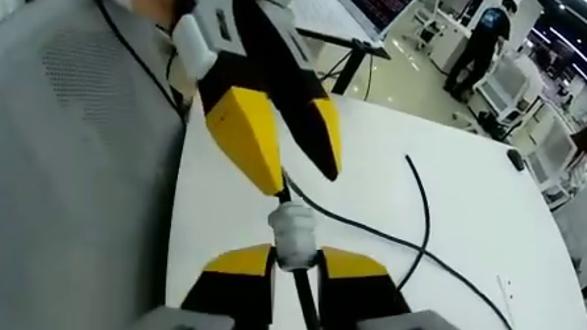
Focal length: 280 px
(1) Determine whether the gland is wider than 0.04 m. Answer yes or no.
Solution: no
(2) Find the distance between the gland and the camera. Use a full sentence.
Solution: The gland has a depth from the camera of 0.119 m.
